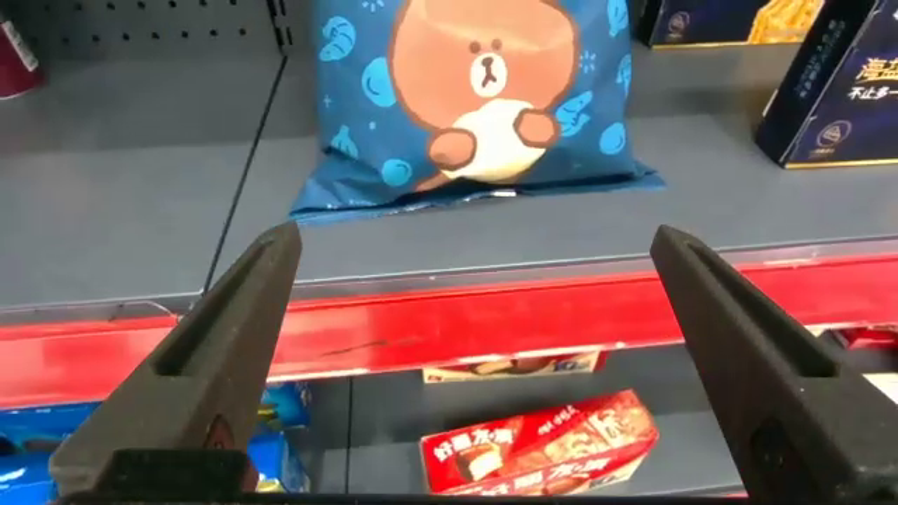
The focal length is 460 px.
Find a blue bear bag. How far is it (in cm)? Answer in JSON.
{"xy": [474, 86], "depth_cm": 21.0}
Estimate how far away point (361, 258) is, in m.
0.23
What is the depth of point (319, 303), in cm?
21.4
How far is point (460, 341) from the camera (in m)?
0.23
